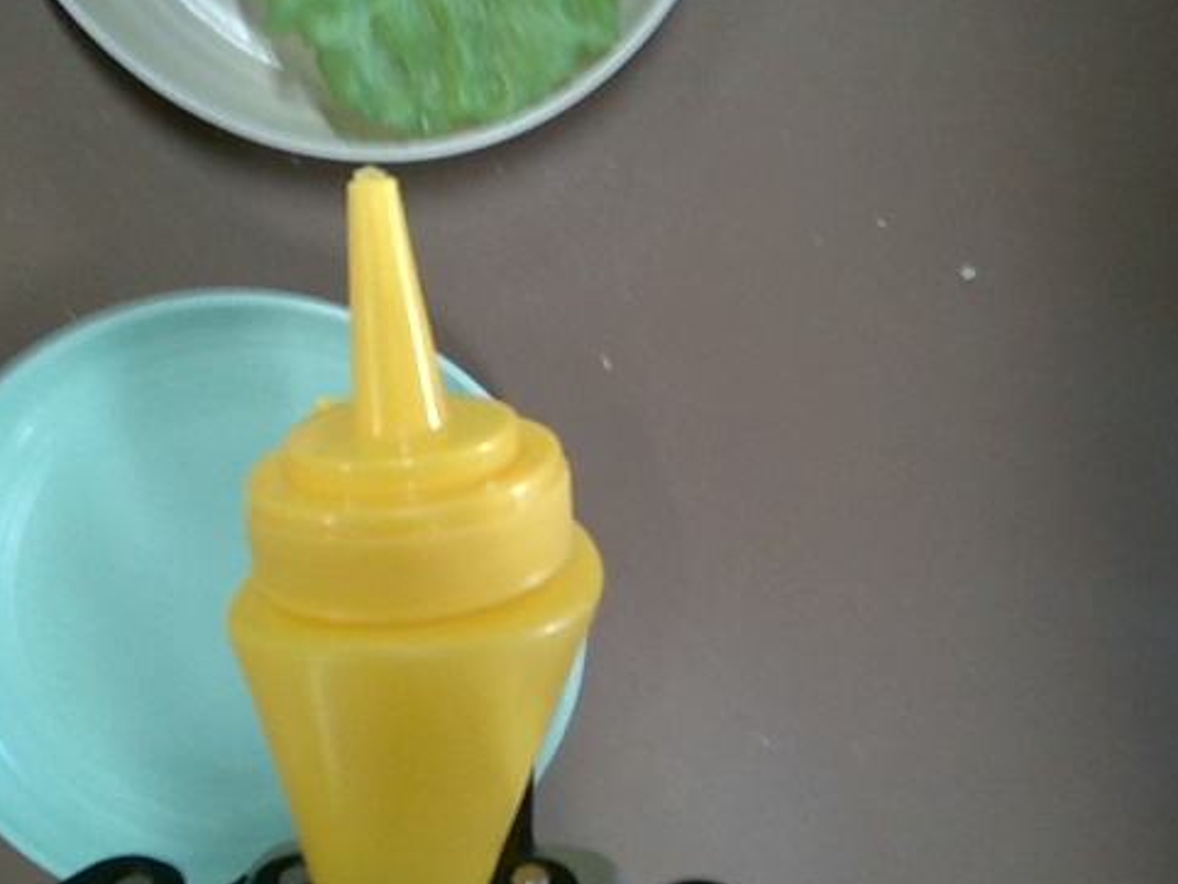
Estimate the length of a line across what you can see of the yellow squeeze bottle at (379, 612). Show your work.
Real size ≈ 3.6 cm
Opposite edges: (249, 572), (567, 670)
Apparent size = sqrt((567 - 249)^2 + (670 - 572)^2) = 333 px
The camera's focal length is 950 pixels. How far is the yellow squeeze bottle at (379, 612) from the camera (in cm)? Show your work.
Depth = focal length * real size / apparent size = 950 * 3.6 / 333 = 10.3 cm
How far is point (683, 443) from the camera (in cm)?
31.3
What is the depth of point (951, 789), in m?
0.353
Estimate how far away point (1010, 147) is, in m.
0.307
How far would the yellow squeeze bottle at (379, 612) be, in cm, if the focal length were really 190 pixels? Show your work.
Depth = focal length * real size / apparent size = 190 * 3.6 / 333 = 2.1 cm
